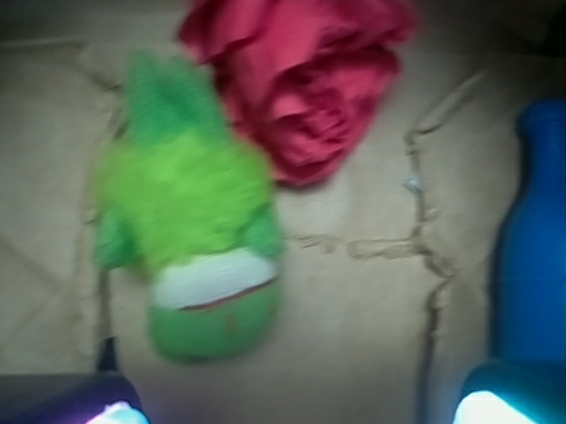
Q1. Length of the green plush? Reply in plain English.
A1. That's around 7.3 cm.

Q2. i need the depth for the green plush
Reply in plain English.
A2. I'd say 9.5 cm.

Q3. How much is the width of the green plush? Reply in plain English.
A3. Just about 4.2 cm.

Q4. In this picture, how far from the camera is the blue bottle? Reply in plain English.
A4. 11.4 cm or so.

